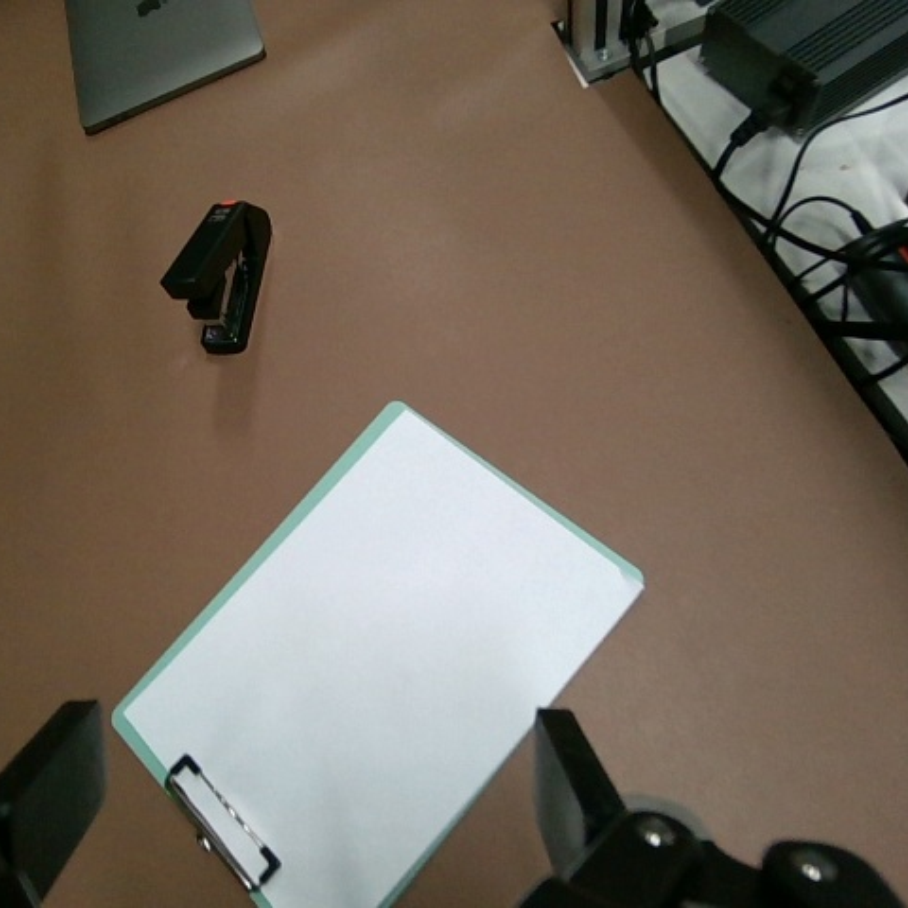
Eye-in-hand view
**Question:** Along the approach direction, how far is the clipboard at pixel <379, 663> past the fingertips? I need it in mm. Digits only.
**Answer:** 306

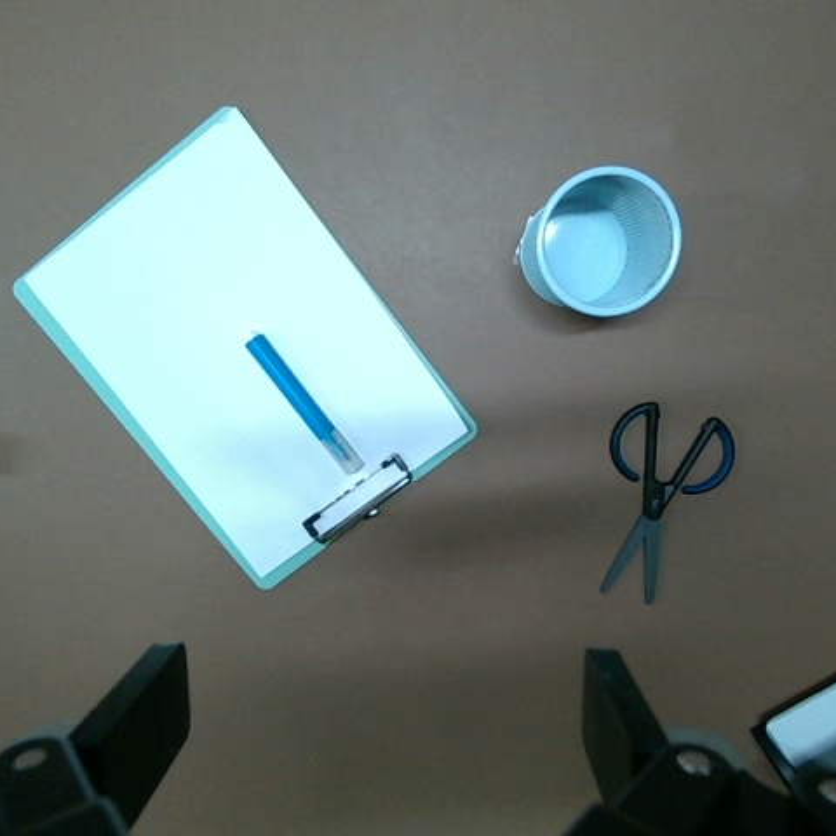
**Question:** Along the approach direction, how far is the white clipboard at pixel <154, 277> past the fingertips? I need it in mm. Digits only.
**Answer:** 367

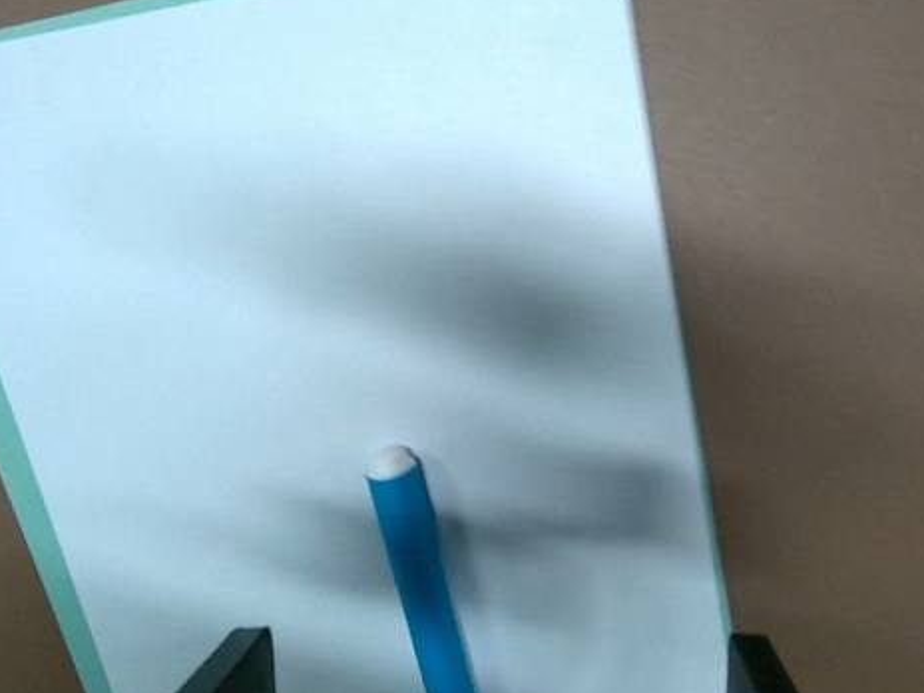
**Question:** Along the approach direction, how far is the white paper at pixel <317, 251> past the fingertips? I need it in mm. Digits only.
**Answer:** 77

